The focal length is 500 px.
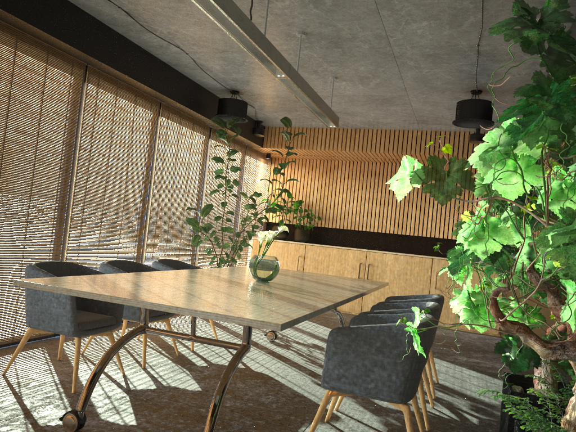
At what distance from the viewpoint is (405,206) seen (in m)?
10.0

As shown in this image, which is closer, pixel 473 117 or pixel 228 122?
pixel 473 117

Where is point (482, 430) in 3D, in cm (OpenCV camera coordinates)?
(155, 171, 398)

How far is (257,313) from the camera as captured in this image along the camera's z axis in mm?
2803

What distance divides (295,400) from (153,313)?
1670mm

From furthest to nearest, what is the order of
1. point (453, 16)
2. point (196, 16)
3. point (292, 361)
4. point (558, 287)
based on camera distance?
point (292, 361)
point (196, 16)
point (453, 16)
point (558, 287)

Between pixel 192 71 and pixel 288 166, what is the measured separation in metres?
4.39

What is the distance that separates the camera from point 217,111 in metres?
7.57

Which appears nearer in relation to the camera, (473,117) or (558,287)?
(558,287)

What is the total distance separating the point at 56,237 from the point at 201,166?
3.08m

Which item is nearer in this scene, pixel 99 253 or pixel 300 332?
pixel 99 253

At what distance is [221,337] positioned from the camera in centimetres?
636

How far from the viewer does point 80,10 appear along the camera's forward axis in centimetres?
514

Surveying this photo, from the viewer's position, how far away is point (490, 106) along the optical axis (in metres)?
6.29

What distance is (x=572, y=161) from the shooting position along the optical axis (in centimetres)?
128

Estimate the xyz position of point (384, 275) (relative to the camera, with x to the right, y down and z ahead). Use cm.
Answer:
(183, 112, 945)

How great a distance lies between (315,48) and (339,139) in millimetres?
3887

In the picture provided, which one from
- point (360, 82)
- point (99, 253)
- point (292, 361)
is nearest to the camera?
point (292, 361)

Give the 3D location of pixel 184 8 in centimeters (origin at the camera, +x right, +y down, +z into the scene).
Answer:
(-102, -204, 489)

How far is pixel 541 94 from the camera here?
2.57 feet

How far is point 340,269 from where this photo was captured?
974 centimetres

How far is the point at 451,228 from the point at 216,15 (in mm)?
7360

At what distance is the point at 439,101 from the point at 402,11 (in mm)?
2828
